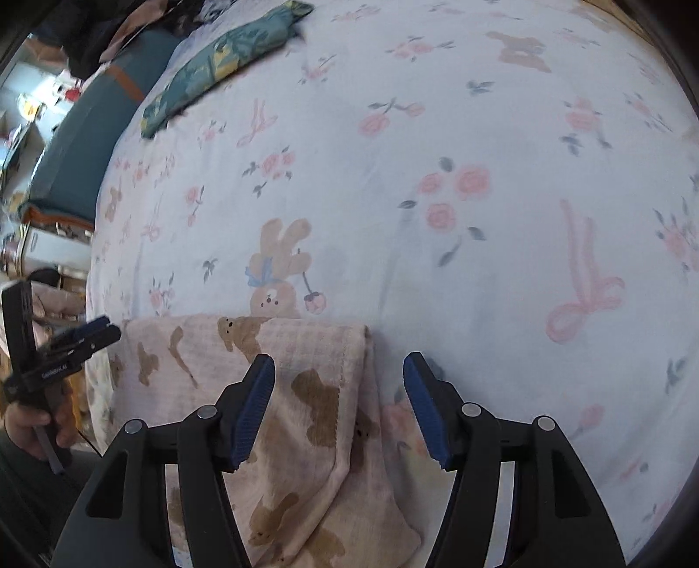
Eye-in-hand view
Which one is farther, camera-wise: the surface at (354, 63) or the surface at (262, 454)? surface at (354, 63)
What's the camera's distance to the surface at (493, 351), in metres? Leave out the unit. 0.106
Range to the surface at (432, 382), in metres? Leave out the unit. 0.090
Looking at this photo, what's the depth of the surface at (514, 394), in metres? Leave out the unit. 0.097
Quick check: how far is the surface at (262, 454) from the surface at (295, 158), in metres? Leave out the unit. 0.196
